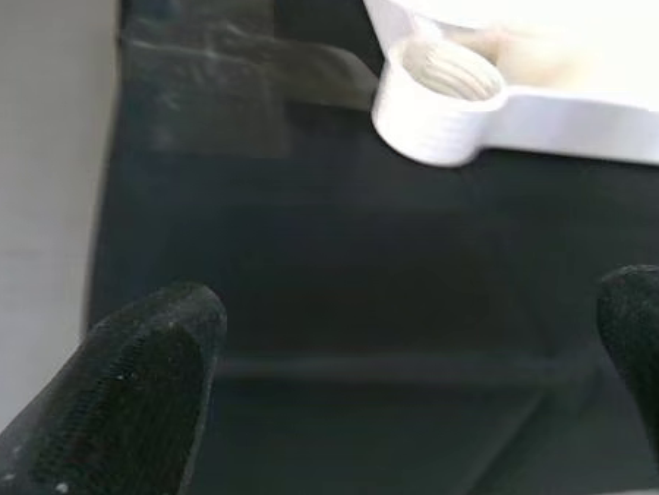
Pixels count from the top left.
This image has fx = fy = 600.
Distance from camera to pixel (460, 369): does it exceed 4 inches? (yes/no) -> yes
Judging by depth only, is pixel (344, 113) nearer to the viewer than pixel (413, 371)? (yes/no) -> no
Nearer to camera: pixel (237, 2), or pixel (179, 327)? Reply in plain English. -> Pixel (179, 327) is nearer the lens.
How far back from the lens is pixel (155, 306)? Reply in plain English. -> It's 3.4 inches away.
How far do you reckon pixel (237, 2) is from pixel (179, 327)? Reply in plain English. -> About 11.2 inches, straight-line.
